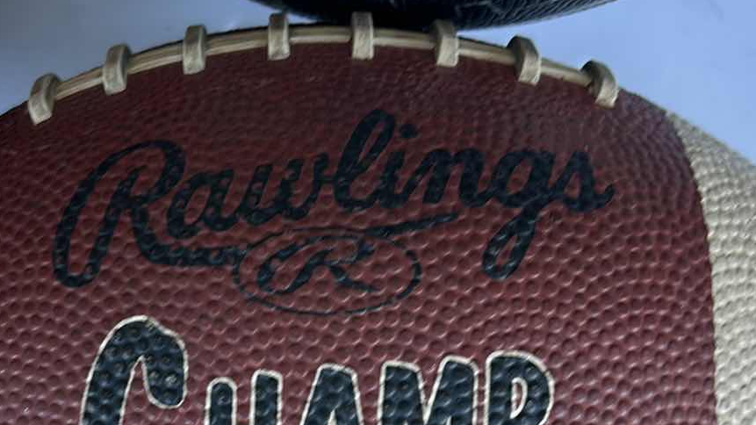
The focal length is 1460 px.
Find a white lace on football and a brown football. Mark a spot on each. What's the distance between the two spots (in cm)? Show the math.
White lace on football: pixel (320, 34), depth: about 35.9 cm
Brown football: pixel (340, 363), depth: about 32.0 cm
Gap across the image: about 8.2 cm
Depth gap = 35.9 - 32.0 = 3.9 cm
Straight-line distance = sqrt(gap across the image^2 + depth gap^2) = sqrt(8.2^2 + 3.9^2) = 9.1 cm
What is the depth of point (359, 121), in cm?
33.8
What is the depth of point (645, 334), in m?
0.325
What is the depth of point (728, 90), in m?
0.472
